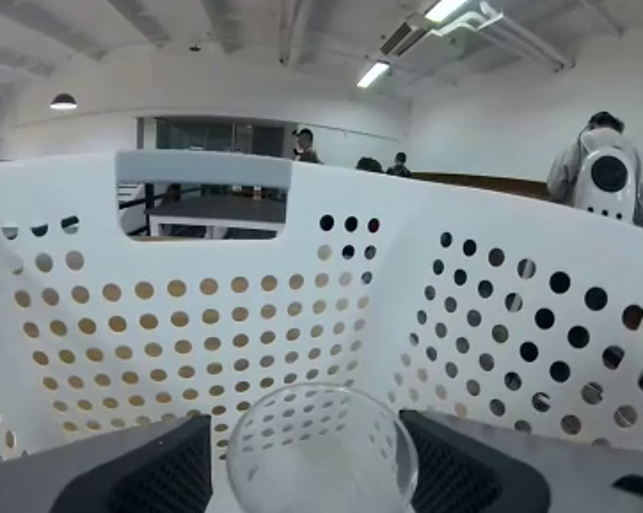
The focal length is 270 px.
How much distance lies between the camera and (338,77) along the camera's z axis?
5338 millimetres

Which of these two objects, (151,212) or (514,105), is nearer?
(151,212)

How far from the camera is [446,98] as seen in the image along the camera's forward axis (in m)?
4.46

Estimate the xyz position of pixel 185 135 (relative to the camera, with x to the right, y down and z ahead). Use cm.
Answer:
(-301.7, -279.1, 546.3)

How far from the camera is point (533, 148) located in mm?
2756

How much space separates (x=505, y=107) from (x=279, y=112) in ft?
13.80

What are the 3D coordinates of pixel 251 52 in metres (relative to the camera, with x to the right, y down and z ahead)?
(-1.404, -4.308, 4.865)

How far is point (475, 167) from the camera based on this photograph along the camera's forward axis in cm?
381.8

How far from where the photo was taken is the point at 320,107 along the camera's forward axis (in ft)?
18.08

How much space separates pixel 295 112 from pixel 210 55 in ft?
7.17

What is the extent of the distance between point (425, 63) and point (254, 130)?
366.8cm

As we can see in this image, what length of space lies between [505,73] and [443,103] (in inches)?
59.72

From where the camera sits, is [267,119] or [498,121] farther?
[267,119]

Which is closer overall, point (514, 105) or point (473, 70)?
point (514, 105)

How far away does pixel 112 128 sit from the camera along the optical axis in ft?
15.48

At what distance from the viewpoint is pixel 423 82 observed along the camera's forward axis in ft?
15.61

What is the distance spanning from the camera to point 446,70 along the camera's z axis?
3.93m
